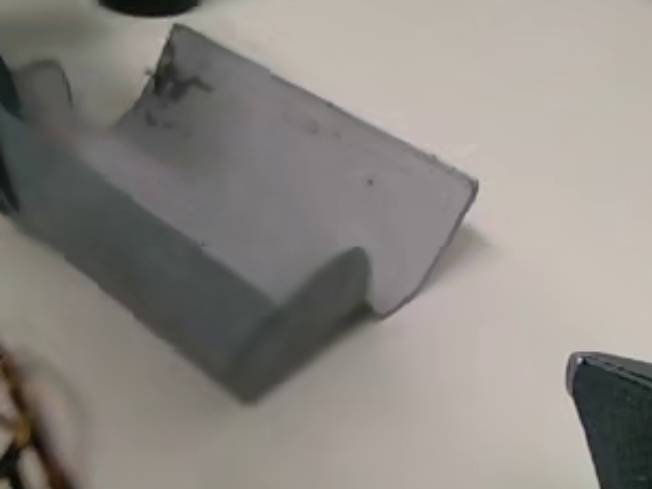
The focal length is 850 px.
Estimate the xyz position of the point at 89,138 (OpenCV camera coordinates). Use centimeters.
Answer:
(-9.7, -4.4, 34.1)

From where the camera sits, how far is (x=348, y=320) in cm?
27.0

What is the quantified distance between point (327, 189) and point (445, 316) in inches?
2.42

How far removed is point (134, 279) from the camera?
24.4cm

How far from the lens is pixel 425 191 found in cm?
29.1

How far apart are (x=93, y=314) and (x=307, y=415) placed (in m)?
0.075

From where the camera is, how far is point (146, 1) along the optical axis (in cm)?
44.4

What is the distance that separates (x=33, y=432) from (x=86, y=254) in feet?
0.202

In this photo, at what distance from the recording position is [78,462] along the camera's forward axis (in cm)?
20.9

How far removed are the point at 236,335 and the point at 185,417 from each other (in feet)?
0.089

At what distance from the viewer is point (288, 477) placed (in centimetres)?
21.6

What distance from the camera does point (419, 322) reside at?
0.274 metres

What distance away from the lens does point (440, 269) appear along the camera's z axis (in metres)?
0.297

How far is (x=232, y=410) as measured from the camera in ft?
0.764

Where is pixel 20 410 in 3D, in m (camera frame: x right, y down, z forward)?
(-0.084, 0.045, 0.220)

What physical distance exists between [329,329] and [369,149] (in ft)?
0.238

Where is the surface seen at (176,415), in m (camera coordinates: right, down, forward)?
(-0.041, 0.047, 0.228)

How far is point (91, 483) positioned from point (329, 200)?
0.136 m
